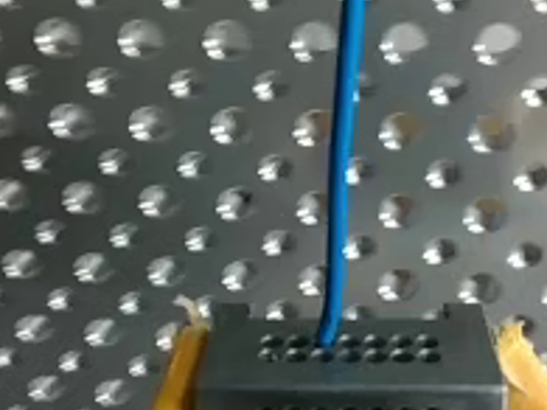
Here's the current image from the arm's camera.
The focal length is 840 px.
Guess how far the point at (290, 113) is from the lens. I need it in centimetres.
19.6 cm

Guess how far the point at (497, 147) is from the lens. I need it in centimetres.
18.9 cm

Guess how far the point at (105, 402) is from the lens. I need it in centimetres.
24.3 cm

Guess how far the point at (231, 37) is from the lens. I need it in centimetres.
19.2 cm

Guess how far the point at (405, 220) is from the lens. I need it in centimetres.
20.1 cm

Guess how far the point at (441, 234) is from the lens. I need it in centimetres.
20.0 cm

